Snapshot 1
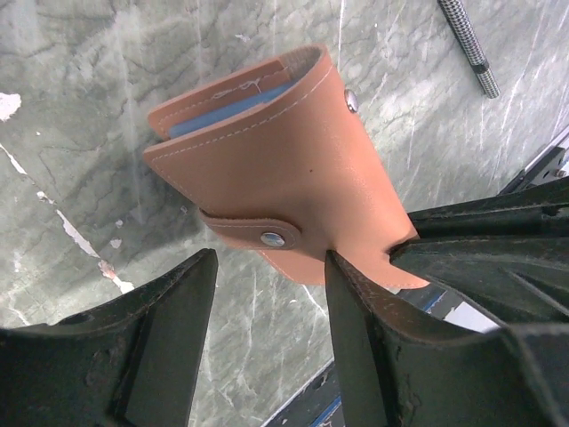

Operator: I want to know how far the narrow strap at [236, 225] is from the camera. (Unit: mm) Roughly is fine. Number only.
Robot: 132
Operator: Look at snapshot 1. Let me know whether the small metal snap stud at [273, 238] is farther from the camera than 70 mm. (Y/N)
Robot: Y
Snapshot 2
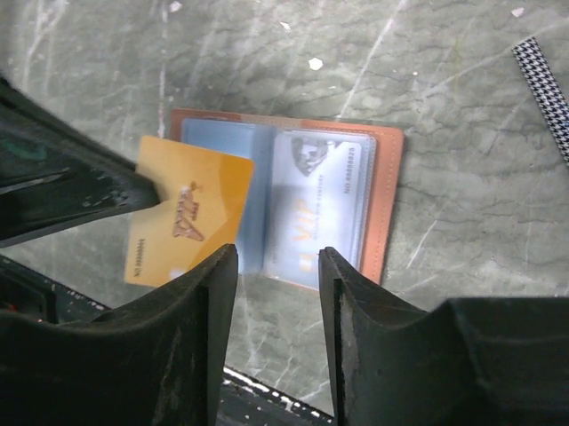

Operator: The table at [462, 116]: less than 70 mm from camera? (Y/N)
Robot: N
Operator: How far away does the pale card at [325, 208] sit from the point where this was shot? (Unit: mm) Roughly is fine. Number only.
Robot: 201
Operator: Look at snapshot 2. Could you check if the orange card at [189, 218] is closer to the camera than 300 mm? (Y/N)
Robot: Y
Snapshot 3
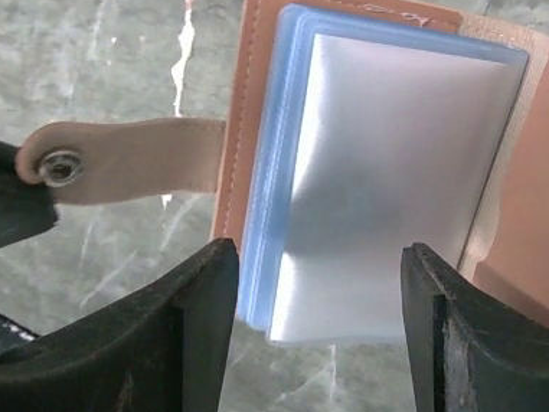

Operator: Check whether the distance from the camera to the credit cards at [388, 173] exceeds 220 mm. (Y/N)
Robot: N
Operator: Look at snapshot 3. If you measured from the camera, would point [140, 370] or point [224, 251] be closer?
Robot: point [140, 370]
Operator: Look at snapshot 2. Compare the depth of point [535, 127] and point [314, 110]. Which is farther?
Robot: point [314, 110]
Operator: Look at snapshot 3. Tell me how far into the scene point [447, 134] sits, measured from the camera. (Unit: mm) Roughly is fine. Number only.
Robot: 147
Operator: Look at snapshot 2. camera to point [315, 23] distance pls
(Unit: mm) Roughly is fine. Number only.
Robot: 194
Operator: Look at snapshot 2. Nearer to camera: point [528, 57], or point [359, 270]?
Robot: point [528, 57]
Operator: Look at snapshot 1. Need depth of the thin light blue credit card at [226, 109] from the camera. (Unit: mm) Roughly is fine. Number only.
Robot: 112
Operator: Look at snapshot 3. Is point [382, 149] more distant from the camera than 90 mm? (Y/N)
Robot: Y
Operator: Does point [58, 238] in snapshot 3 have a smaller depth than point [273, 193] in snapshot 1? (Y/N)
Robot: N
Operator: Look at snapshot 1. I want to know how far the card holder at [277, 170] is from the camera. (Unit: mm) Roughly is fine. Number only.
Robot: 106
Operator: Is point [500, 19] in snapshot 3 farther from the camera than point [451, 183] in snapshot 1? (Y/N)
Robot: N
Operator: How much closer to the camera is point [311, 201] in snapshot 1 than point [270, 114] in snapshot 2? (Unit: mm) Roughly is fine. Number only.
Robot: 101
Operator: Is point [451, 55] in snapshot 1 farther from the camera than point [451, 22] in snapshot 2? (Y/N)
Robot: Y
